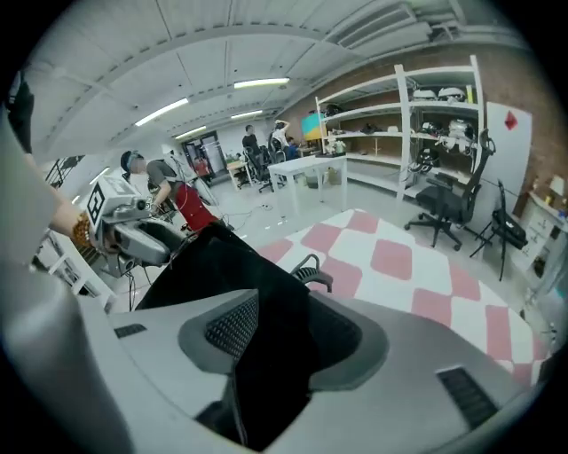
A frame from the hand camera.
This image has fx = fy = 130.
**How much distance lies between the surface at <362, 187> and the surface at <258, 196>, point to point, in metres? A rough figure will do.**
about 2.3 metres

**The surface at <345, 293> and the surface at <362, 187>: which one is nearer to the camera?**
the surface at <345, 293>

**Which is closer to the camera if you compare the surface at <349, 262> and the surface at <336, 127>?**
the surface at <349, 262>

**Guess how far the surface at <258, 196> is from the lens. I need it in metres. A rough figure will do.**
about 3.1 metres

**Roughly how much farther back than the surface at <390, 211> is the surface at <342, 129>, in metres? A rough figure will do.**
about 1.1 metres

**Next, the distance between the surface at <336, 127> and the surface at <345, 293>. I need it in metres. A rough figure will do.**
about 3.8 metres

